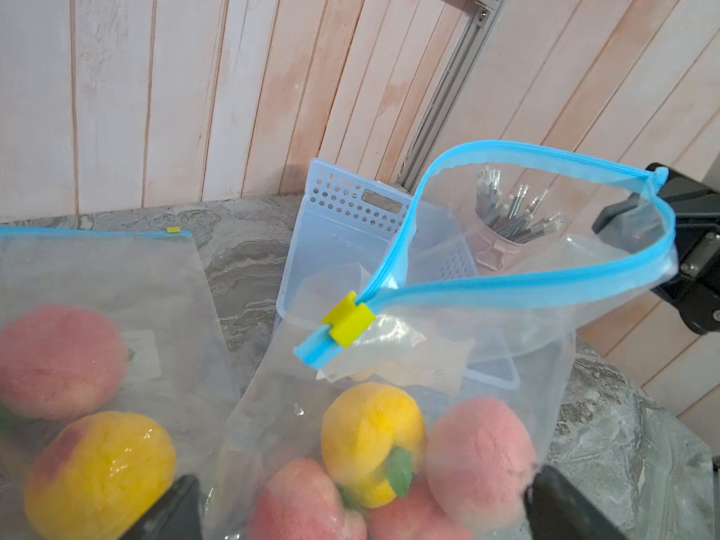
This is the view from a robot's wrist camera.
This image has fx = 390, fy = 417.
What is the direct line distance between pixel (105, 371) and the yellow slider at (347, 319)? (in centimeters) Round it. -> 22 centimeters
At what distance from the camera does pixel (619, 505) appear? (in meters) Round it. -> 0.43 meters
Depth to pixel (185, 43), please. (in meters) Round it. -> 0.41 meters
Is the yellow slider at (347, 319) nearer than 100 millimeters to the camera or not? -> no
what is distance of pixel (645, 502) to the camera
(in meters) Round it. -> 0.45 meters
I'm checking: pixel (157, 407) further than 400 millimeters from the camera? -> no
